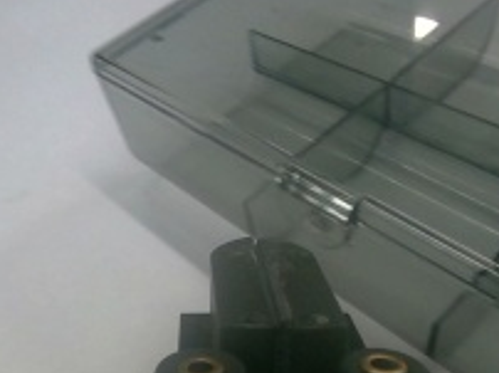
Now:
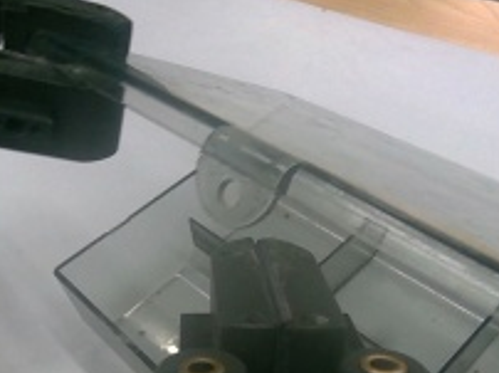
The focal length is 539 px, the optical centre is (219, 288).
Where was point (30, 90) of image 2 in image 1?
moved
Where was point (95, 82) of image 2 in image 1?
moved
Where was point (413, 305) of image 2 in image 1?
out of view
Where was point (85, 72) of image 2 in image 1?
moved
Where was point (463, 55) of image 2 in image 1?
out of view
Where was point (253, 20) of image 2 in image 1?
out of view
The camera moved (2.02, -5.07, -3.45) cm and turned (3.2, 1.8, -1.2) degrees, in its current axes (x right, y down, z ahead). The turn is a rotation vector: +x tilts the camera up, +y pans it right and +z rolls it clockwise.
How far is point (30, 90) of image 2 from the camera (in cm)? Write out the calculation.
In image 1: it moved, so can't triangulate
Estimated depth ≈ 13.7 cm
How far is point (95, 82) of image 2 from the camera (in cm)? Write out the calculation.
In image 1: it moved, so can't triangulate
Estimated depth ≈ 14.2 cm
